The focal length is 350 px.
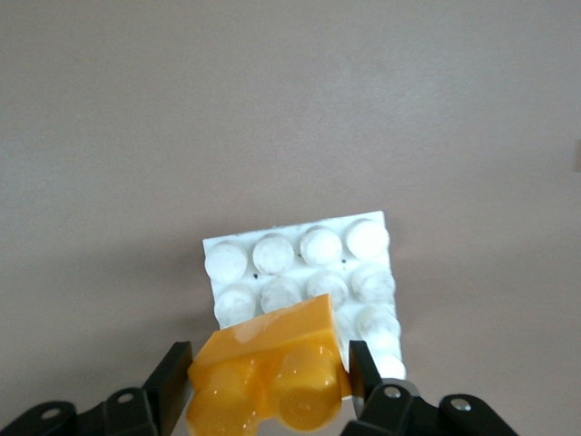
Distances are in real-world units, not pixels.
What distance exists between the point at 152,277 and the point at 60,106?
130mm

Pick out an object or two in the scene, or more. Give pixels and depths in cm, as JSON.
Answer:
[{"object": "yellow block", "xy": [269, 372], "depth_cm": 13.9}]

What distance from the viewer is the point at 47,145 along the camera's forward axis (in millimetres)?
236

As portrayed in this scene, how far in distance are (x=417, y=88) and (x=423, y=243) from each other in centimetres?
10.7

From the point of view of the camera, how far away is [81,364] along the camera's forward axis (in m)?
0.255

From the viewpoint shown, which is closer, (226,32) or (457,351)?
(226,32)

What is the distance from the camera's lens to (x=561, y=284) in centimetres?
25.6

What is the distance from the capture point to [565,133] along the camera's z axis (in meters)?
0.243

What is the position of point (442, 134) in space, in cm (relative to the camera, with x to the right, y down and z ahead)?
(10.2, -6.0, 24.0)

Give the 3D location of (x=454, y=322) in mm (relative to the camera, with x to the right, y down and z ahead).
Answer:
(118, 74, 256)

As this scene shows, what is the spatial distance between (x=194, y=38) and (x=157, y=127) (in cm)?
6.3

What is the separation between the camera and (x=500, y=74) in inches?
9.31

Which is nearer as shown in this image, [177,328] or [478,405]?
[478,405]

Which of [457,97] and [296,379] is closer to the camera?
[296,379]

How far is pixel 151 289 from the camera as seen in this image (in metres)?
0.249

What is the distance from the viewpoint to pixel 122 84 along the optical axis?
0.232 m

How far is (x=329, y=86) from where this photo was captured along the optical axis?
23.4cm

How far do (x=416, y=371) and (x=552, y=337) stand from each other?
10.5 centimetres
